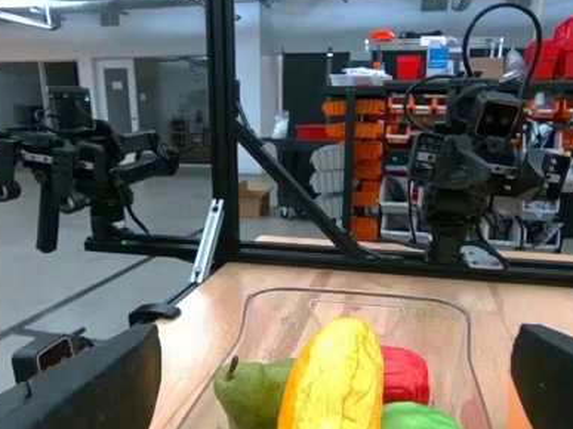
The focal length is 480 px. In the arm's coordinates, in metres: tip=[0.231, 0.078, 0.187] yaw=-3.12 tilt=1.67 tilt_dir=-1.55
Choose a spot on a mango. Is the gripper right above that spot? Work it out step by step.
Mango: at (329, 406)
Spot straight below the gripper: below the image
Gap right in the image ≈ 0.007 m
Gap up in the image ≈ 0.103 m
Image right, in the arm's axes = (cos(yaw), sin(yaw)) = (cos(-3.12), sin(-3.12)) = (-1.000, -0.022)
Image up, in the arm's axes = (-sin(yaw), cos(yaw)) = (0.022, -1.000)
Move = gap right × image right + gap up × image up = 0.007 × (-1.000, -0.022) + 0.103 × (0.022, -1.000) = (-0.005, -0.103) m
New position = tip + move = (0.231, 0.078) + (-0.005, -0.103) = (0.226, -0.025) m
Length of the move = √((-0.005)² + (-0.103)²) = 0.103 m
Lined up (within 0.02 m)? 0.103 ≥ 0.02, so no
